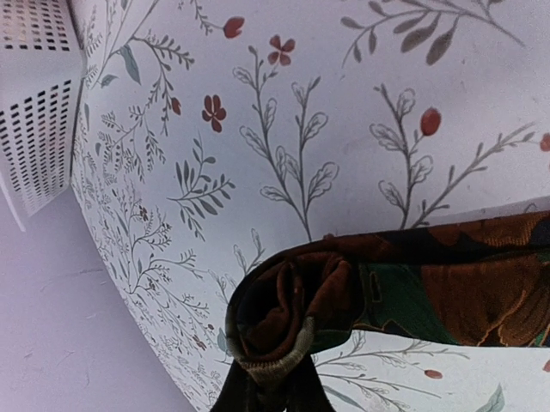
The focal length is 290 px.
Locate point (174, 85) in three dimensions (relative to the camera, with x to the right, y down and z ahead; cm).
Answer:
(-5.1, -6.1, 13.9)

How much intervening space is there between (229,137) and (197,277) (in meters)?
0.109

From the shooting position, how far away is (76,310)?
1.301 ft

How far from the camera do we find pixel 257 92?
10.7cm

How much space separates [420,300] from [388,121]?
55 mm

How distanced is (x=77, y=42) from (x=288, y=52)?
249 mm

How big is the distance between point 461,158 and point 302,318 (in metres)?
0.062

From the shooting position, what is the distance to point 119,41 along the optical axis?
0.542 feet

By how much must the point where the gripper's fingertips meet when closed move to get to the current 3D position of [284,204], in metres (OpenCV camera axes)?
(0.004, -0.051, 0.024)

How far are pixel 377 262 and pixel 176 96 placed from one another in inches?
4.85

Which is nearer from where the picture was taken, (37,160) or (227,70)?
(227,70)

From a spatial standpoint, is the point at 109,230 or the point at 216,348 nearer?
the point at 216,348

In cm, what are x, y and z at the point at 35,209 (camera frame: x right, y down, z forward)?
(-35.3, 1.2, 34.0)

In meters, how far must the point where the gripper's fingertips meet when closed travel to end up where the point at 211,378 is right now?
0.226

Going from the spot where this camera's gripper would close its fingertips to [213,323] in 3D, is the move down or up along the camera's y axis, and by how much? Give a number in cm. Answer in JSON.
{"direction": "down", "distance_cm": 3.9}

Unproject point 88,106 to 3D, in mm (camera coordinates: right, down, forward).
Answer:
(-183, -94, 242)

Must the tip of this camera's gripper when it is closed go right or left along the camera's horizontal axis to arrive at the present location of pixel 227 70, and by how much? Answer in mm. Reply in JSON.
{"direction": "left", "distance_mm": 19}

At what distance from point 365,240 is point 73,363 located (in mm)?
523

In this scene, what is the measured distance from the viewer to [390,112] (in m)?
0.078

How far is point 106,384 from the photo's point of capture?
15.09 inches

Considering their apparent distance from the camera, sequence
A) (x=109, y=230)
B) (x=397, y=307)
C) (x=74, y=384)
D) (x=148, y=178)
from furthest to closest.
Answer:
(x=74, y=384), (x=109, y=230), (x=148, y=178), (x=397, y=307)

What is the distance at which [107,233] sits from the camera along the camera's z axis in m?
0.322

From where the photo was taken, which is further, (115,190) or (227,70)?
(115,190)

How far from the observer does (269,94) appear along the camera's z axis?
104 mm

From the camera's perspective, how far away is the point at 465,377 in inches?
3.34

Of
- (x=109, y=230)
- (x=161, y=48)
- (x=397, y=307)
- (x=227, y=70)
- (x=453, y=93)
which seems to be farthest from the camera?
(x=109, y=230)

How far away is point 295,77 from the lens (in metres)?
0.094
